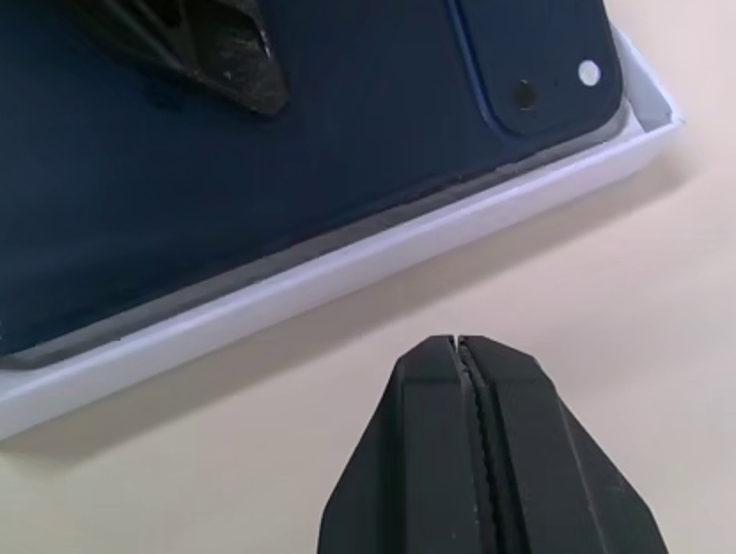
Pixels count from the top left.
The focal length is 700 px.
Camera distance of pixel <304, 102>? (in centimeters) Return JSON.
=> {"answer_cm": 14.7}
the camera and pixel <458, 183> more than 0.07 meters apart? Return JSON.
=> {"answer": true}
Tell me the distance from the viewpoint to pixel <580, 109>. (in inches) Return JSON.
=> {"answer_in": 7.2}
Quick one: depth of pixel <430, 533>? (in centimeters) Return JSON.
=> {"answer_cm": 5.8}
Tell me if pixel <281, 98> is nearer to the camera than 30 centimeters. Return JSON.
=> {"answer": true}
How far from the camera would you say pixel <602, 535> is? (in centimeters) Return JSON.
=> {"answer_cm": 5.9}
